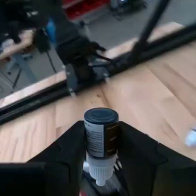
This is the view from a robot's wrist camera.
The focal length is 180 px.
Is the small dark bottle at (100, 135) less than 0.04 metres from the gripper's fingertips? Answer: Yes.
